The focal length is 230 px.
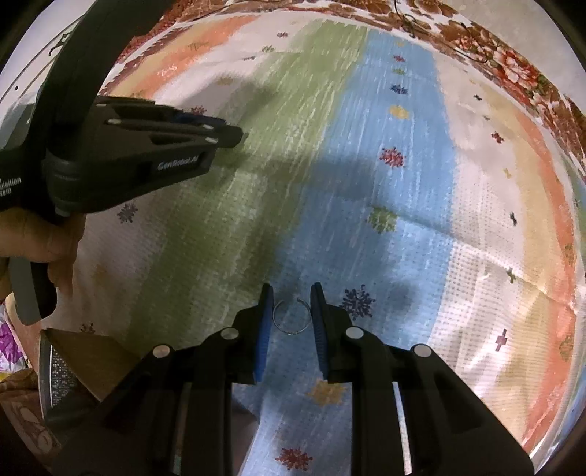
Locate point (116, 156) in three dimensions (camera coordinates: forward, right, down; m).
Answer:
(0.052, -0.057, -0.026)

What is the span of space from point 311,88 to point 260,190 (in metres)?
0.132

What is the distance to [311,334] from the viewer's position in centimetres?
12.4

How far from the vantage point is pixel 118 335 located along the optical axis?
0.397 ft

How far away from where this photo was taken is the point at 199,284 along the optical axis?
136 mm

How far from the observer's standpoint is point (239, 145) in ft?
0.556

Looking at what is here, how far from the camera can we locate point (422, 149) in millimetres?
163

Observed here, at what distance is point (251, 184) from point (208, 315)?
0.095 meters

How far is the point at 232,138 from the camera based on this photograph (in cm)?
15.6

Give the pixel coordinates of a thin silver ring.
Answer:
(292, 316)

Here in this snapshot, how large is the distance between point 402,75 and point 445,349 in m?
0.301

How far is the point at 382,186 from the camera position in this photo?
0.153 m

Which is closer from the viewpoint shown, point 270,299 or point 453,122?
point 270,299

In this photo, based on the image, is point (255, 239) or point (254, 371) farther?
point (255, 239)

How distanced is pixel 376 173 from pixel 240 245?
0.111 meters

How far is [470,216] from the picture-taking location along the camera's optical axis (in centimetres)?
14.4

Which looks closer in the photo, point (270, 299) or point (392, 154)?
point (270, 299)

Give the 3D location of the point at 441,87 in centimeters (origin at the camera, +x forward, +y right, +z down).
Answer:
(20.6, 20.4, -20.6)
